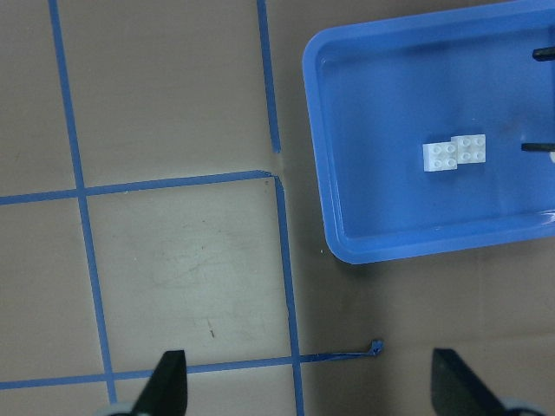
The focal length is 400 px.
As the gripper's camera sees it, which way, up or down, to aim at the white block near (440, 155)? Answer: up
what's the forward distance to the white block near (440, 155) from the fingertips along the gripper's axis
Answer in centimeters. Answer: 31.5
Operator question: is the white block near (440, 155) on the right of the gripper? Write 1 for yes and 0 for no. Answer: 1
